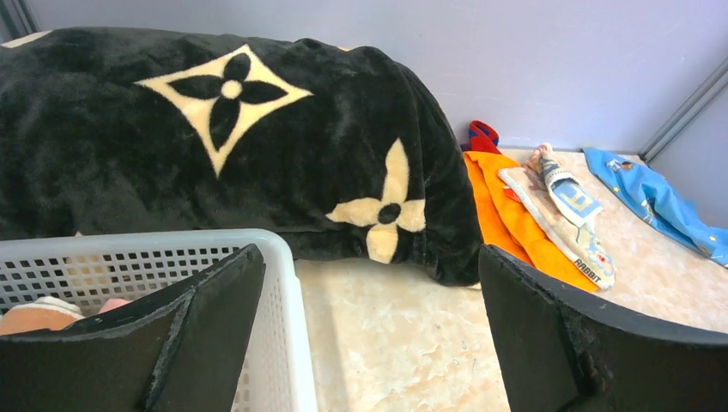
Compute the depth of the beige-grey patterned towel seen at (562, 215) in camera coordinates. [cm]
Approximately 55.4 centimeters
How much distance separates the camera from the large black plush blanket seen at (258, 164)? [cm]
Approximately 35.8 centimeters
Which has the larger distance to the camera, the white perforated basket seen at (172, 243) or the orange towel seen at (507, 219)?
The orange towel
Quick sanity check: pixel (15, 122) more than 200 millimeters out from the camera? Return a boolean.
True
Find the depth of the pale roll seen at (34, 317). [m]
Approximately 0.316 meters
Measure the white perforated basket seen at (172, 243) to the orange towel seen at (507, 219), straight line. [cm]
Approximately 46.8 centimeters
